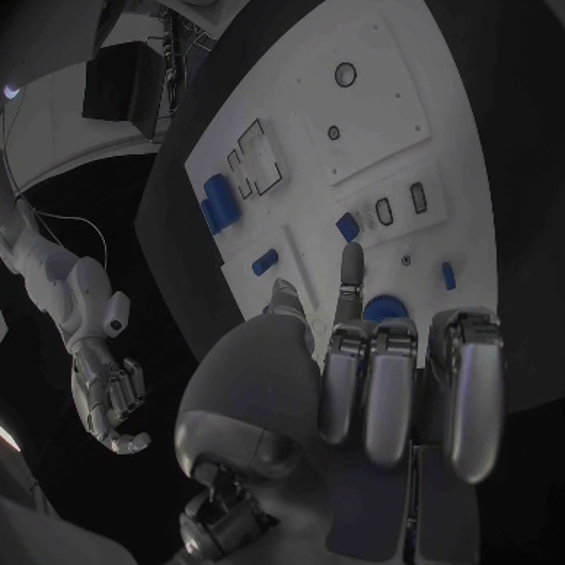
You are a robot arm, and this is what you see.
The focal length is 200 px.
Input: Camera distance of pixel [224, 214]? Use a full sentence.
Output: From where the picture was taken, pixel [224, 214] is about 270 mm away.
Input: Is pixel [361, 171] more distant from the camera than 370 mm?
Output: Nope.
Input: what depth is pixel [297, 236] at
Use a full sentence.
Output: The estimated depth of pixel [297, 236] from the camera is 255 mm.
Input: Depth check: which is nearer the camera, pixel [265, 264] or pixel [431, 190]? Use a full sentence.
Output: In the depth comparison of pixel [265, 264] and pixel [431, 190], the closer one is pixel [431, 190].
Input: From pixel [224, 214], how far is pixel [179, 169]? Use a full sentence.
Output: The vector from pixel [224, 214] to pixel [179, 169] has a length of 171 mm.
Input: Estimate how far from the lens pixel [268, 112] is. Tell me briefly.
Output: The distance from the camera to pixel [268, 112] is 213 mm.
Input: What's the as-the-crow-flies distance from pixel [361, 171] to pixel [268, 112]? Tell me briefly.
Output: Going straight from pixel [361, 171] to pixel [268, 112] covers 127 mm.
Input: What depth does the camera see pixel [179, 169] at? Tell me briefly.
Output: From the lens, pixel [179, 169] is about 341 mm away.
